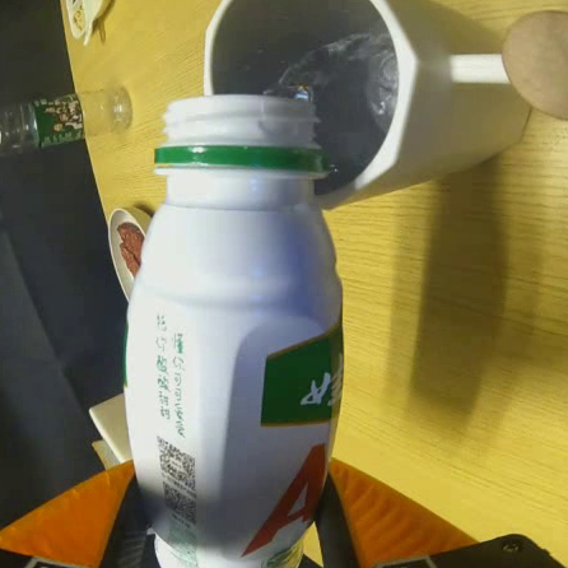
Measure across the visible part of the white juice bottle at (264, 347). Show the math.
Actual size ≈ 5.0 cm
Opposite edges: (126, 347), (341, 347)
Size in pixels = 341 - 126 = 215 px
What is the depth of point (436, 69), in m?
0.080
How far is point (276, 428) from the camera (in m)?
0.091
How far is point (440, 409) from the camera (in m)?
0.259
